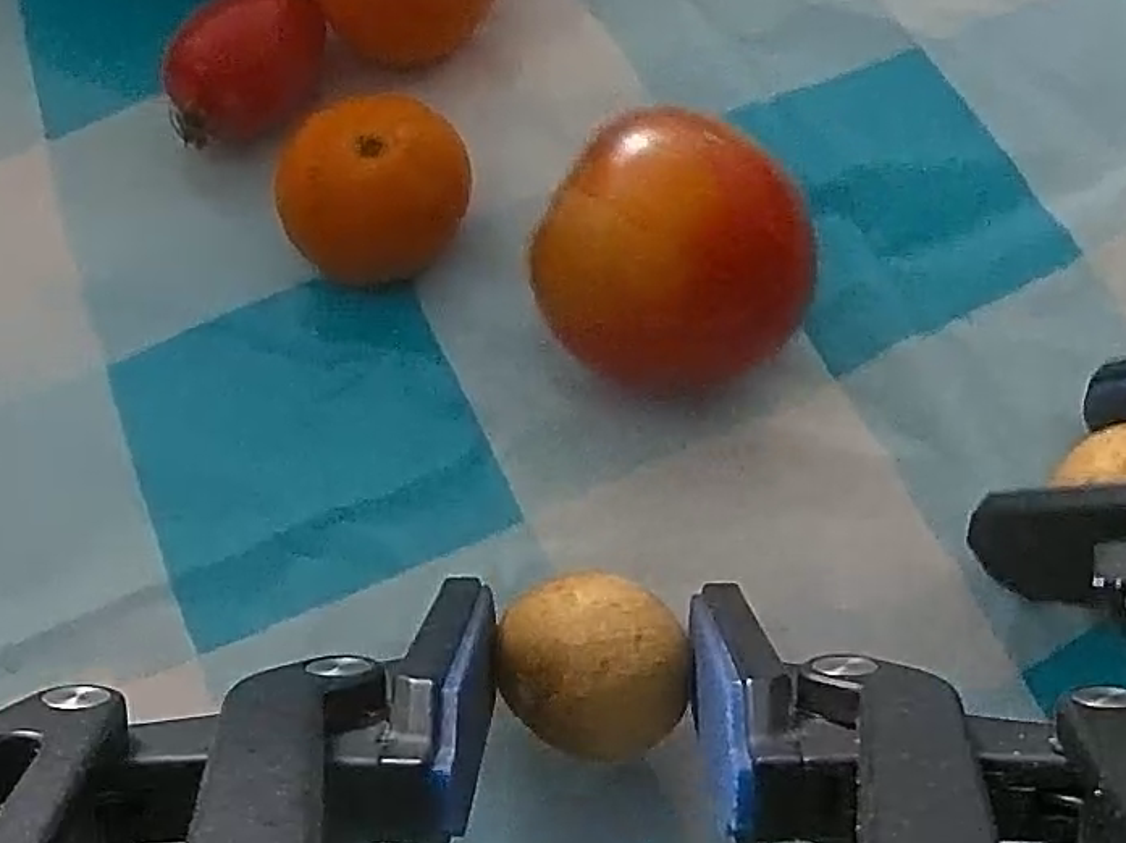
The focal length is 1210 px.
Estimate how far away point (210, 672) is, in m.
0.171
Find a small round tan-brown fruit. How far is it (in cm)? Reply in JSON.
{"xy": [593, 662], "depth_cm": 13.7}
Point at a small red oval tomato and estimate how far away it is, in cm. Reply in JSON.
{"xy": [244, 60], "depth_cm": 20.9}
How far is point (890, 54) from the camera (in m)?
0.232
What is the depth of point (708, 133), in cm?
17.6
